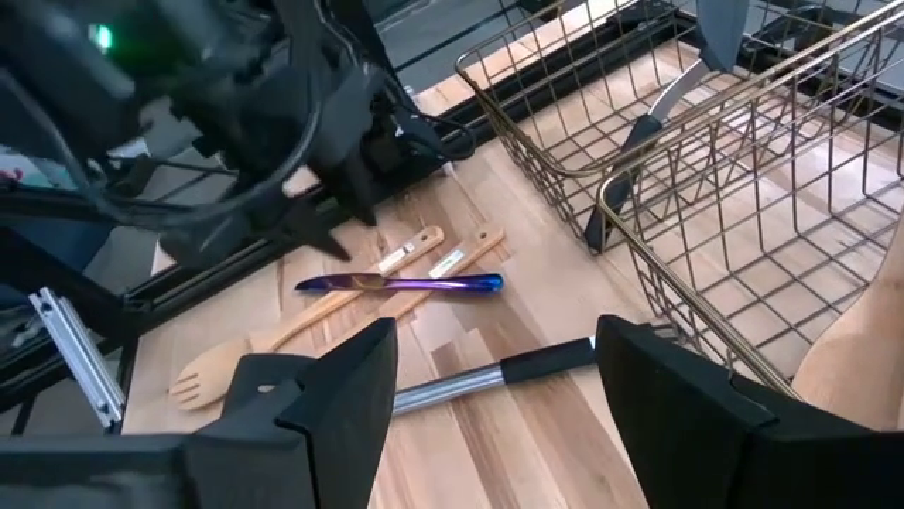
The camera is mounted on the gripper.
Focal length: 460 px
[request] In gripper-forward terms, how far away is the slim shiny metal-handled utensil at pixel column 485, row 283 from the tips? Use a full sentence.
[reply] Only counting the approach direction, the slim shiny metal-handled utensil at pixel column 485, row 283 is forward of the fingertip plane by 0.256 m.
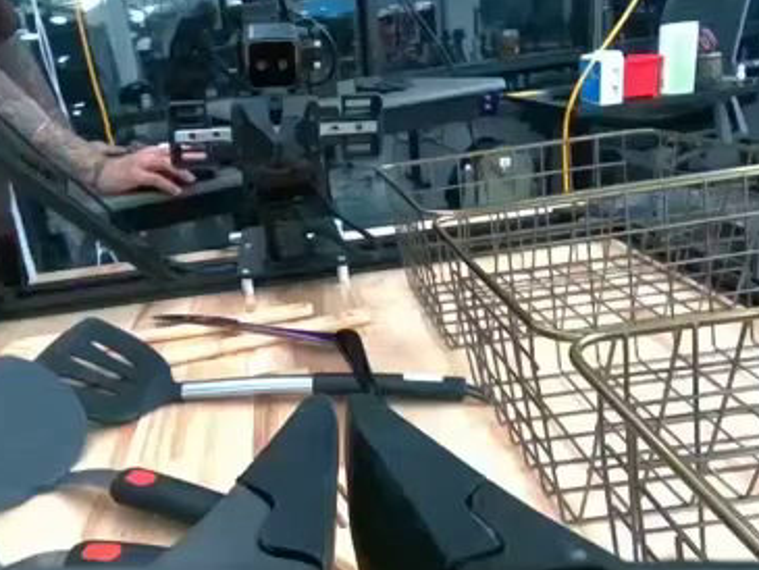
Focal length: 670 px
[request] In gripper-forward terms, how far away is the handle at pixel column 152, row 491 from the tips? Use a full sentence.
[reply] Only counting the approach direction, the handle at pixel column 152, row 491 is forward of the fingertip plane by 0.226 m.
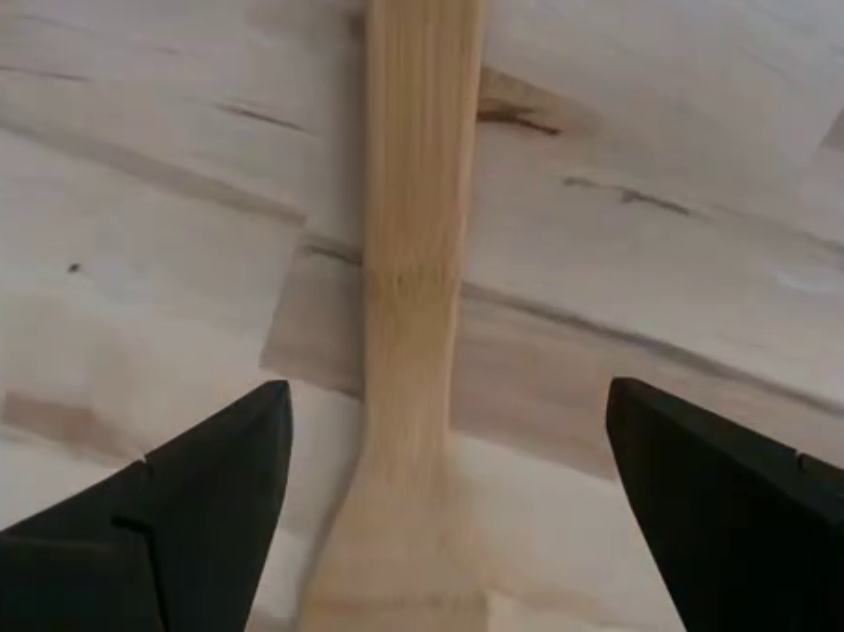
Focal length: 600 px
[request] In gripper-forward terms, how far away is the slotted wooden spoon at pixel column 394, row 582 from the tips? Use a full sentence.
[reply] Only counting the approach direction, the slotted wooden spoon at pixel column 394, row 582 is forward of the fingertip plane by 0.041 m.
